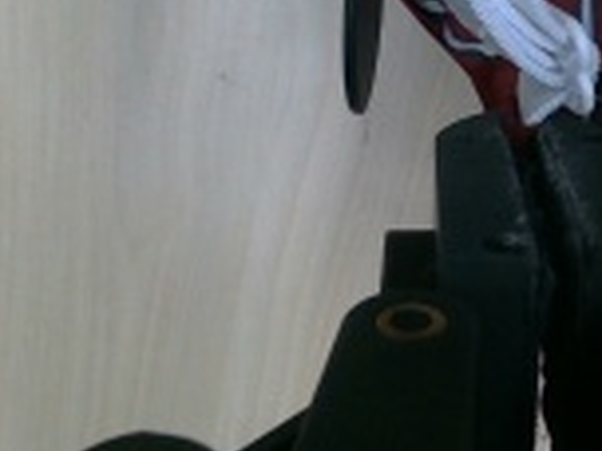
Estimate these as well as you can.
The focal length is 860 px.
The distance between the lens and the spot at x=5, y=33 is 316mm.
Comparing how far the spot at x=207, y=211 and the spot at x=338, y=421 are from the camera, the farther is the spot at x=207, y=211.
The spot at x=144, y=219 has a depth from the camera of 331mm.
